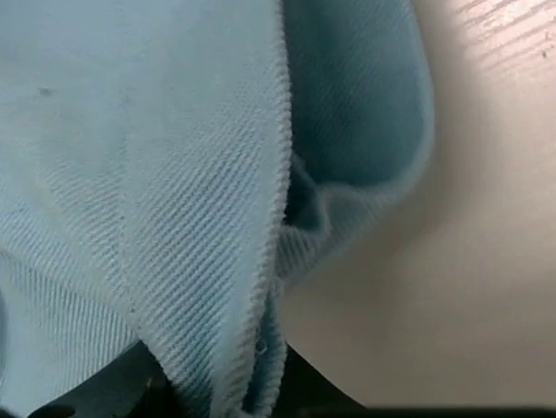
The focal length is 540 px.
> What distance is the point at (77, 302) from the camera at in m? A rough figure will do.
0.16 m.
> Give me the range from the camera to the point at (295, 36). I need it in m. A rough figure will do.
0.16 m.
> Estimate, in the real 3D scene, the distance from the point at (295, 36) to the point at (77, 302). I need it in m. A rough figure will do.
0.10 m.
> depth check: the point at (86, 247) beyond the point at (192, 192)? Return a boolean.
True
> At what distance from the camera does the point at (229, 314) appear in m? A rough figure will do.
0.09 m.
